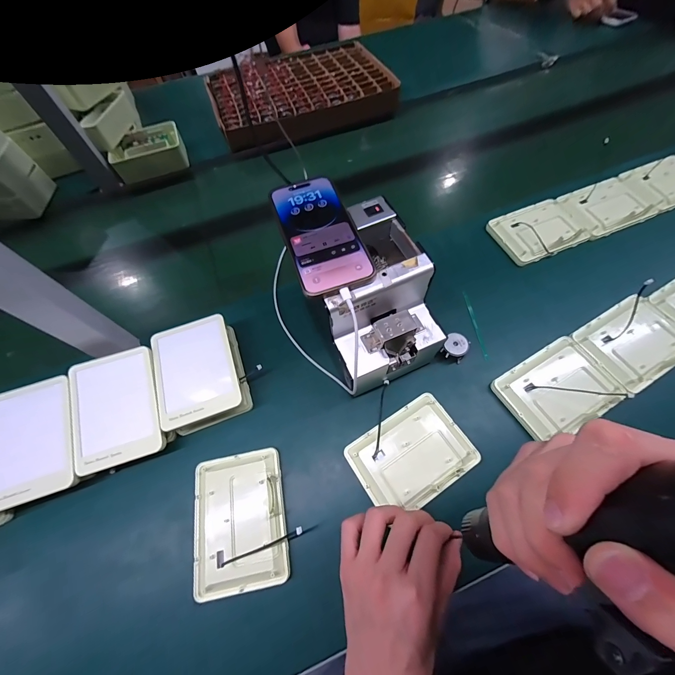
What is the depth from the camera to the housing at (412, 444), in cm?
36.2
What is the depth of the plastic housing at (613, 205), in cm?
52.3
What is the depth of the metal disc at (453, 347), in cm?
41.8
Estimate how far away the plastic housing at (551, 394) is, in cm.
39.0
